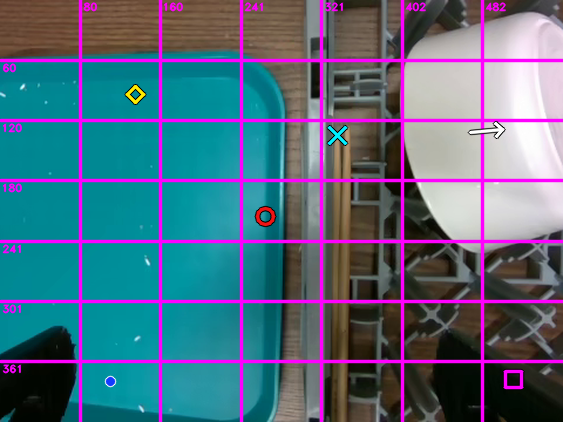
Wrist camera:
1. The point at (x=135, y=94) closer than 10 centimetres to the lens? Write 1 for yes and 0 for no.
0
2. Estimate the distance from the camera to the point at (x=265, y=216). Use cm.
29.2 centimetres
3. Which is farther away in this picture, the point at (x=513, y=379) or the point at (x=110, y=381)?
The point at (x=110, y=381)
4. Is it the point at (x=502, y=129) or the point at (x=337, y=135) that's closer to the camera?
The point at (x=502, y=129)
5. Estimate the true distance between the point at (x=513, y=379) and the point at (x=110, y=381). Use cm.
32.4 centimetres
